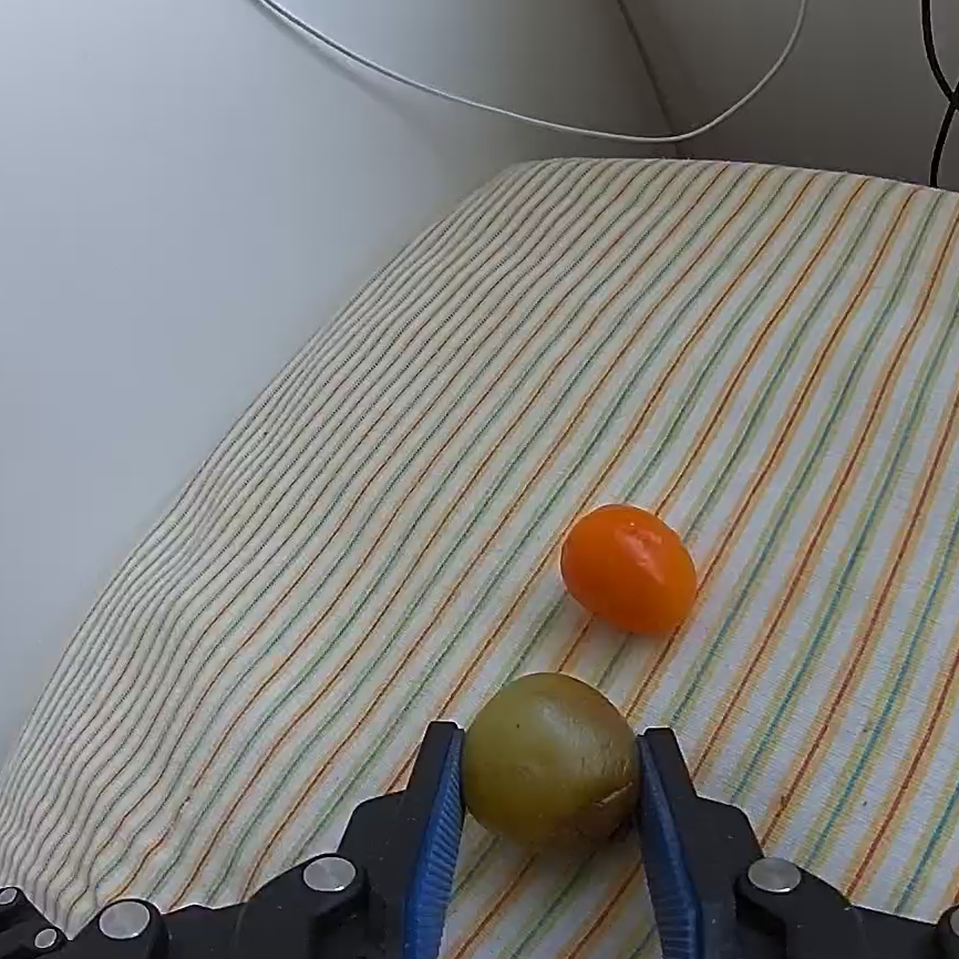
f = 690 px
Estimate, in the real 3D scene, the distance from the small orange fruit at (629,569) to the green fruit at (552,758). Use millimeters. about 35 millimeters
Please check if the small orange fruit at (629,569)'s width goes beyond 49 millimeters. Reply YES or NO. NO
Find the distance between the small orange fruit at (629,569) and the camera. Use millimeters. about 116 millimeters
